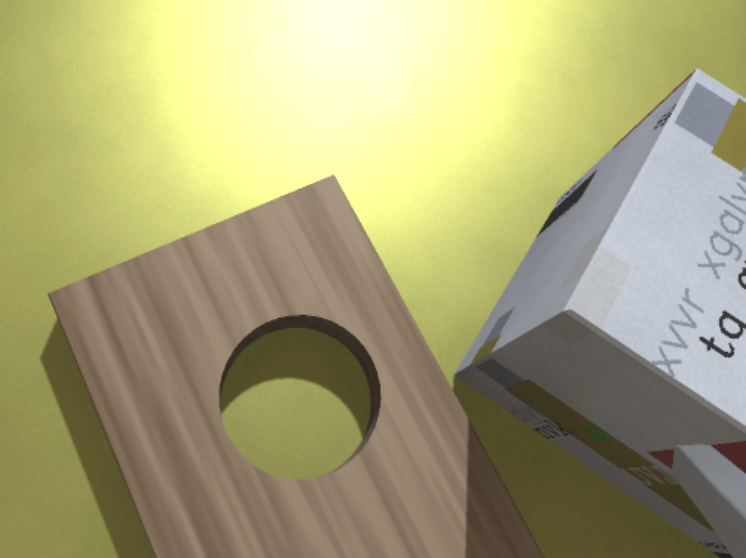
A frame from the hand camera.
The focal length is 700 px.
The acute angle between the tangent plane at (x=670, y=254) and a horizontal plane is 0°.
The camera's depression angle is 70°.
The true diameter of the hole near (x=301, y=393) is 39 millimetres.
